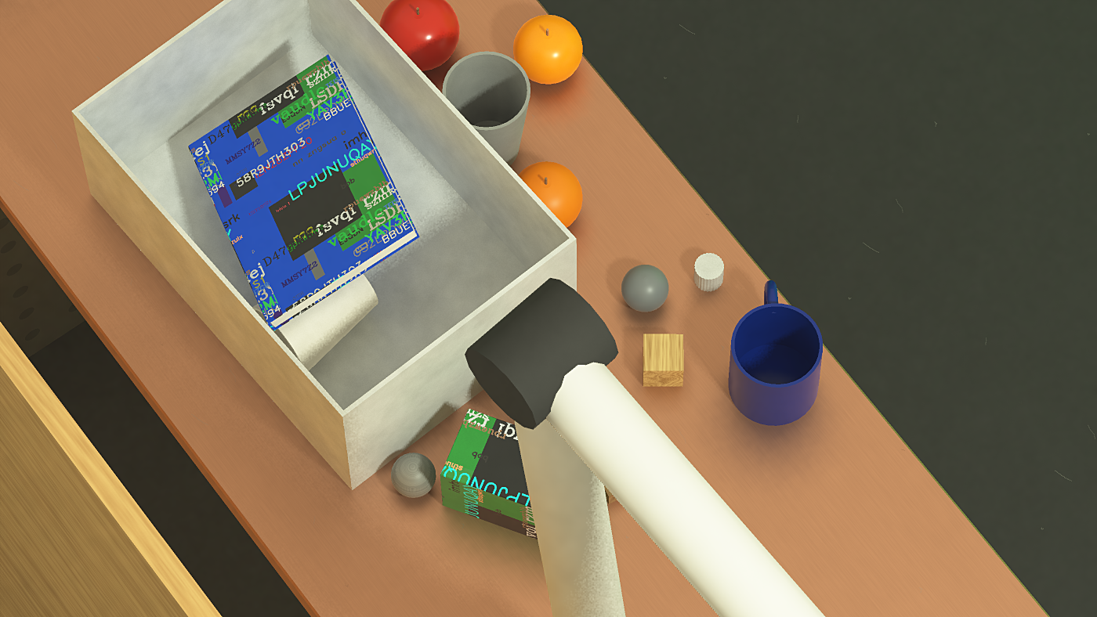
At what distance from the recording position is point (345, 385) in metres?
4.117

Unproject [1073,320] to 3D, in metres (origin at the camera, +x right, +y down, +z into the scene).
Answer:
(0.584, 0.014, 5.128)

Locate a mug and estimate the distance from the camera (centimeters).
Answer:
[775, 362], 412.1 centimeters

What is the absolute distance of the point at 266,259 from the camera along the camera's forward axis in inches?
160.50

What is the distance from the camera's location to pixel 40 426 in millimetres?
3487

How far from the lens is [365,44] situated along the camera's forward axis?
413.3 cm

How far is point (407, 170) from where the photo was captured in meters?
4.203

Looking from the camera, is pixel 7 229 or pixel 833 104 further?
pixel 833 104

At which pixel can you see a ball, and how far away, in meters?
(413, 474), 4.043 meters

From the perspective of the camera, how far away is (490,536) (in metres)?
4.060

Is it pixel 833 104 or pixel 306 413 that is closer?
pixel 306 413

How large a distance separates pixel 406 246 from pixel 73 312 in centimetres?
101.3

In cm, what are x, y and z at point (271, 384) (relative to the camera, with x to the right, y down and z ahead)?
(-24.5, 6.7, 407.5)

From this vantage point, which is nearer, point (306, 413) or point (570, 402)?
point (570, 402)

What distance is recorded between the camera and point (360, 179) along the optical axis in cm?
407.3

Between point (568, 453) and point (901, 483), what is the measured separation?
737 mm

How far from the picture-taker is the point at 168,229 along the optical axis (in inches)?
158.38

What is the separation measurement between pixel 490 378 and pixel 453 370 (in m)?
0.714

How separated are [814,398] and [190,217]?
23.31 inches
